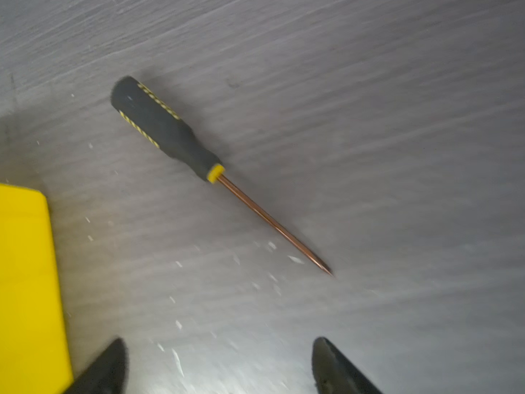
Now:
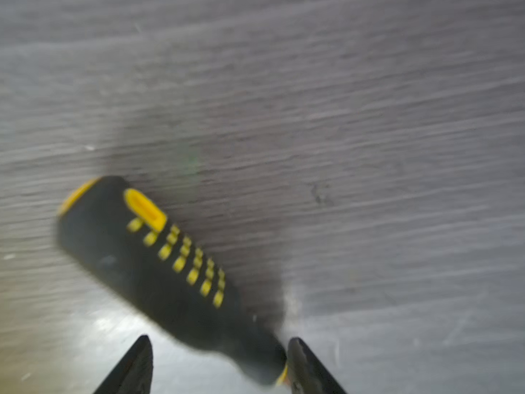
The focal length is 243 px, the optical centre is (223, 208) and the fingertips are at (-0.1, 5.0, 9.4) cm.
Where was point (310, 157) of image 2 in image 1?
[223, 67]
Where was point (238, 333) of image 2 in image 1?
[194, 153]
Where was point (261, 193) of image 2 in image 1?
[203, 89]
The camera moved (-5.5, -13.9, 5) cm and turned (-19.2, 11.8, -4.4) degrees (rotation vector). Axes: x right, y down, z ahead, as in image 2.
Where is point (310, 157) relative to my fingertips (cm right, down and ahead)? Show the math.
Match in image 1: (223, 67)
Lens distortion: small
Corrected for the turn = (223, 67) rotated by (19.2, -11.8, 4.4) degrees = (182, -82)
Disparity in y = -82 - 157 = -239 px
Pixels from centre = -82 - 208 = -290 px
Depth = (focal length * move down - pixels from centre * move ahead) / disparity = (243 * (-13.9) - (-290) * 5) / (-239) = (-3377.7 - (-1450)) / (-239) = -1927.7 / (-239) = 8.1 cm
Right of the camera = (x - centre x) * depth / focal length = (310 - 223) * 8.1 / 243 = 2.9 cm
Down from the camera = (y - centre y) * depth / focal length = (157 - 208) * 8.1 / 243 = -1.7 cm
From the fingertips = (right, down, depth) - fingertips = (2.9, -1.7, 8.1) - (-0.1, 5.0, 9.4) = (3.0, -6.7, -1.3) cm
Between the fingers? no
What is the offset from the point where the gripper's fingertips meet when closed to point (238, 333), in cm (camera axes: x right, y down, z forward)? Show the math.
Match in image 1: (194, 153)
Lens distortion: small
Corrected for the turn = (194, 153) rotated by (19.2, -11.8, 4.4) degrees = (141, 46)
Disparity in y = 46 - 333 = -287 px
Pixels from centre = 46 - 208 = -162 px
Depth = (focal length * move down - pixels from centre * move ahead) / disparity = (243 * (-13.9) - (-162) * 5) / (-287) = (-3377.7 - (-810)) / (-287) = -2567.7 / (-287) = 8.9 cm
Right of the camera: about 0.6 cm
Down from the camera: about 4.3 cm
From the fingertips = (right, down, depth) - fingertips = (0.6, 4.3, 8.9) - (-0.1, 5.0, 9.4) = (0.7, -0.7, -0.5) cm
Between the fingers? yes
